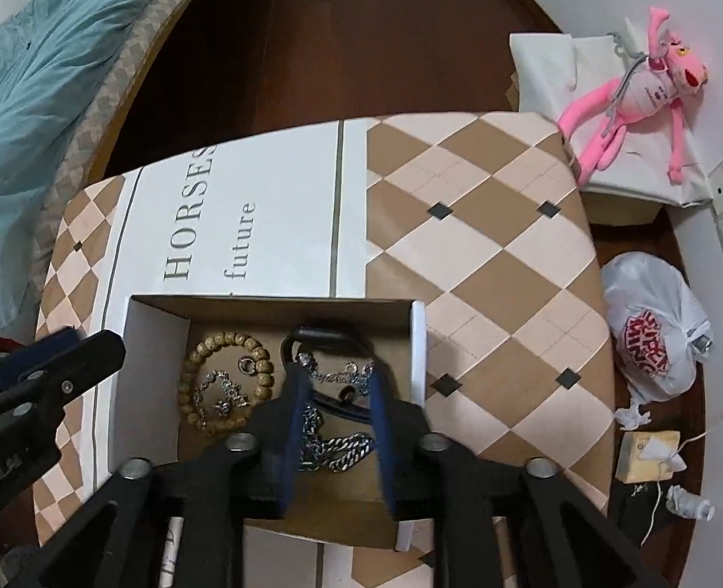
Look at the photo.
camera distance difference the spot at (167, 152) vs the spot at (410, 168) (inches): 26.6
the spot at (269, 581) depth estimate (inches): 7.4
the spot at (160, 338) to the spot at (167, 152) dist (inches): 38.7
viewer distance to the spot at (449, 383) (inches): 8.3
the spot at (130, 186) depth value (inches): 12.1
